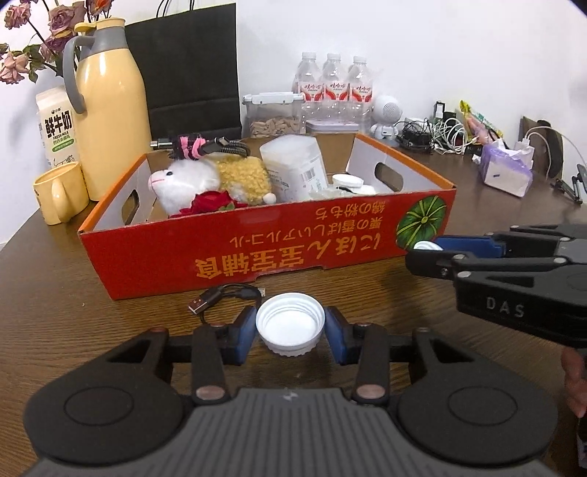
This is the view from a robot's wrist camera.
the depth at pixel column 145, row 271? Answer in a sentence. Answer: It's roughly 18.9 cm from the lens.
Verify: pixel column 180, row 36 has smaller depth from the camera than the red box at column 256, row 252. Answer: No
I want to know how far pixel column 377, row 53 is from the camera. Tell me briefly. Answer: Roughly 55.1 cm.
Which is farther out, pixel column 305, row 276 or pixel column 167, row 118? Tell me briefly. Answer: Pixel column 167, row 118, by depth.
